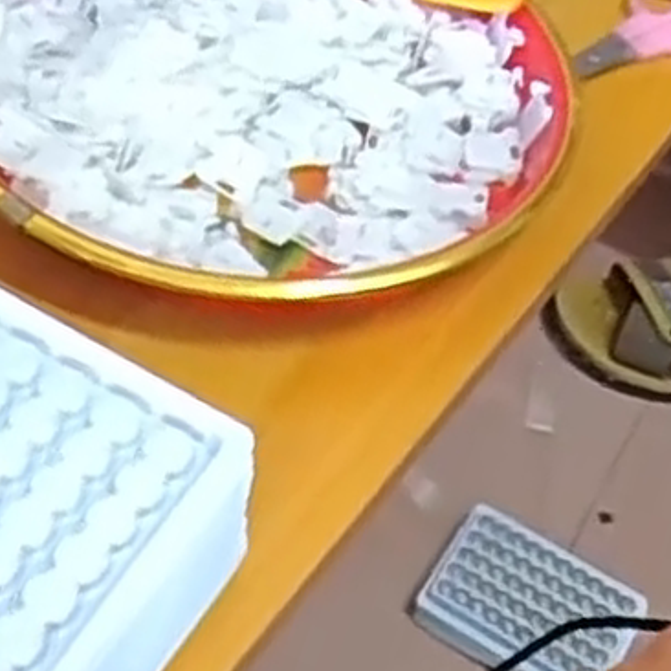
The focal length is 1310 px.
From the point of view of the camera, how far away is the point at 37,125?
418 mm

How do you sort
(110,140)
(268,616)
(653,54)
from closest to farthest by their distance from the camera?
(268,616), (110,140), (653,54)

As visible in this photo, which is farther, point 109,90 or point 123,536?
point 109,90

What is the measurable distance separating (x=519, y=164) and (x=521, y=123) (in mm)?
17

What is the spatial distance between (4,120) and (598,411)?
2.335 feet

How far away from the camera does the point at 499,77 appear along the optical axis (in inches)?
18.99

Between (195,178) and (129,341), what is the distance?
6.5 centimetres

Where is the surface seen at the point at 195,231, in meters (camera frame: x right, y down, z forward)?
(-0.044, -0.033, 0.410)

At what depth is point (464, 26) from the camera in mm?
492

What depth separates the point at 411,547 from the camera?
0.93 metres

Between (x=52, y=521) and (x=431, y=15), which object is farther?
(x=431, y=15)

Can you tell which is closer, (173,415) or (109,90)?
(173,415)

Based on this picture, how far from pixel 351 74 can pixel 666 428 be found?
2.150ft

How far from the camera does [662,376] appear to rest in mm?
1053

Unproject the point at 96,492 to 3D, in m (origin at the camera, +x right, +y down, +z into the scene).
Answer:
(-0.057, 0.037, 0.309)

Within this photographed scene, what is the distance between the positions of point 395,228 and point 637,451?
0.65m

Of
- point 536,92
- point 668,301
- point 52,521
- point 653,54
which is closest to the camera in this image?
point 52,521

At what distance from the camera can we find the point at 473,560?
92.1cm

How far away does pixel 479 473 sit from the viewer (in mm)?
976

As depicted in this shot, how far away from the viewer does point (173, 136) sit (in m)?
0.43

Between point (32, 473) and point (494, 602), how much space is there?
2.075 ft

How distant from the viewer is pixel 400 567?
0.92 m

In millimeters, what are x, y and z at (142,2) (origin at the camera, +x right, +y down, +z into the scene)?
(-74, -127, 487)
